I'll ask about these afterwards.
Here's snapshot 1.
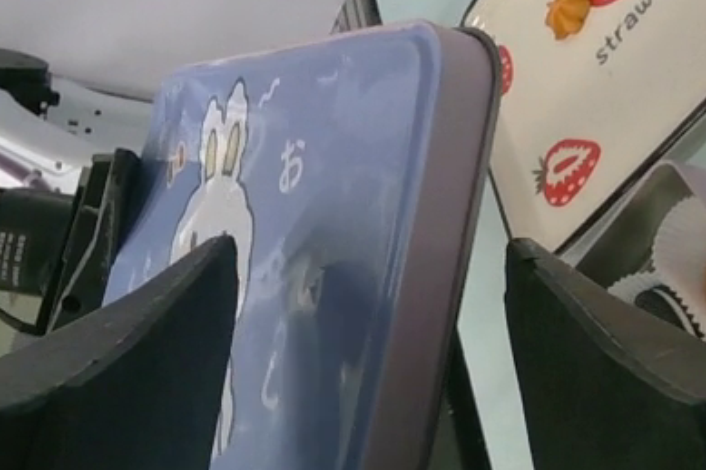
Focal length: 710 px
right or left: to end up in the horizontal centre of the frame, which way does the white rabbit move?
right
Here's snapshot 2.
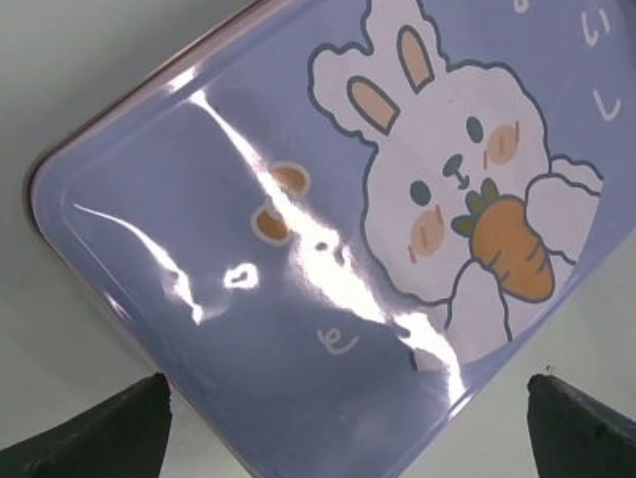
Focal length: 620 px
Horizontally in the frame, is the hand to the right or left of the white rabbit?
left
